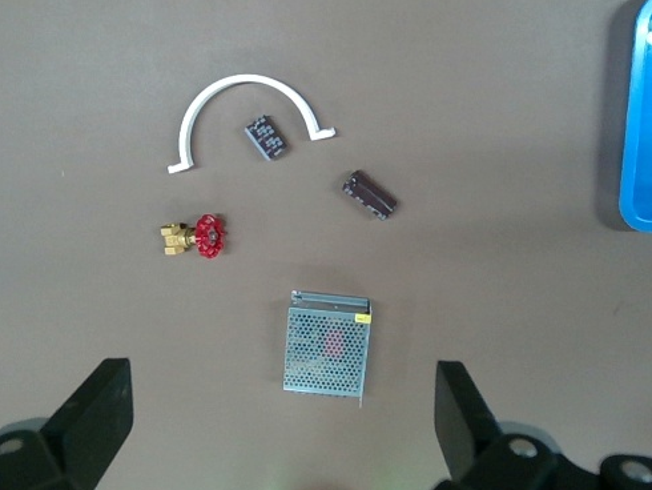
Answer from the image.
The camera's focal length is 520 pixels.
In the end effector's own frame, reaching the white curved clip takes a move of 1.3 cm to the right, 9.2 cm up and 43.3 cm forward.
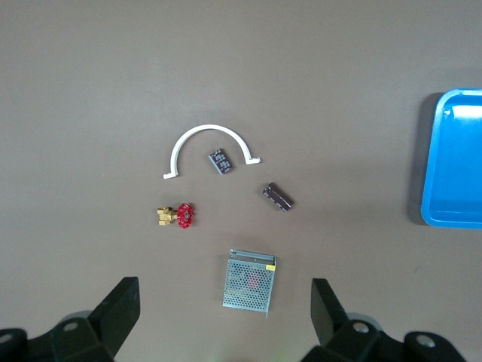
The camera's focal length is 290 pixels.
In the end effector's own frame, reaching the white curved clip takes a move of 2.1 cm to the right, 7.6 cm up and 42.5 cm forward.
